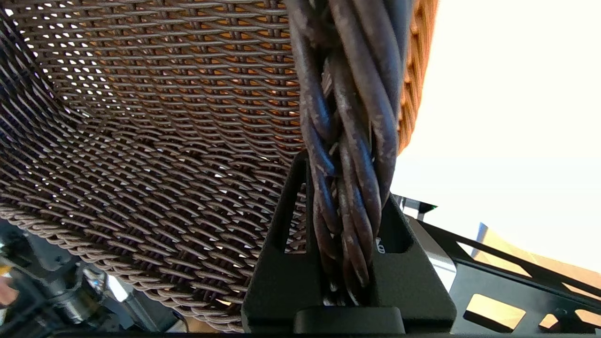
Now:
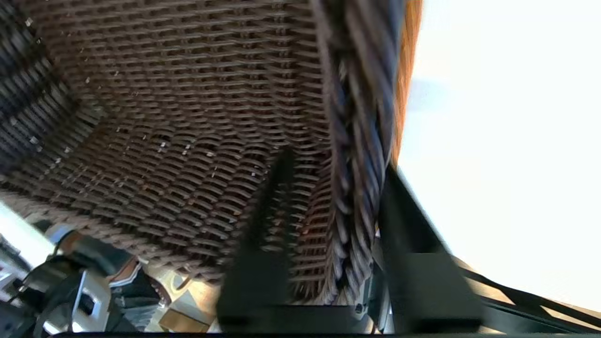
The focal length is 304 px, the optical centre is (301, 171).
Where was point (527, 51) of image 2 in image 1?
[557, 12]
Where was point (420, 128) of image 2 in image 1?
[448, 92]
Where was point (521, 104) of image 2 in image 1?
[549, 67]
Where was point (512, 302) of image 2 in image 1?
[528, 274]
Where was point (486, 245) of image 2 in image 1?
[508, 216]
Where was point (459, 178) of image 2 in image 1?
[484, 144]
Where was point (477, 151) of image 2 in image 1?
[503, 116]
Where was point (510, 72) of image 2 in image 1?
[539, 34]
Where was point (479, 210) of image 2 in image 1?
[502, 178]
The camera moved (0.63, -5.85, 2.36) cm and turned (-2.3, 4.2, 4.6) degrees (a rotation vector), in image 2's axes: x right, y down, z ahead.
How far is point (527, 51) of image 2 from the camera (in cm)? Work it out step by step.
Same point in image 1: (557, 12)
Lens distortion: small
Corrected for the turn = (557, 12) rotated by (2.3, -4.2, -4.6) degrees = (513, -13)
Parallax in y = -13 - 51 = -64 px
Pixels from centre = -13 - 171 = -184 px
Depth = (focal length × move down - pixels from centre × move ahead) / parallax = (304 × (-5.85) - (-184) × 2.36) / (-64) = (-1778.4 - (-434.24)) / (-64) = -1344.16 / (-64) = 21.0 cm
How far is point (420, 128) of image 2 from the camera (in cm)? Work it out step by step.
Same point in image 1: (448, 92)
Lens distortion: small
Corrected for the turn = (448, 92) rotated by (2.3, -4.2, -4.6) degrees = (416, 71)
Parallax in y = 71 - 128 = -57 px
Pixels from centre = 71 - 171 = -100 px
Depth = (focal length × move down - pixels from centre × move ahead) / parallax = (304 × (-5.85) - (-100) × 2.36) / (-57) = (-1778.4 - (-236)) / (-57) = -1542.4 / (-57) = 27.1 cm
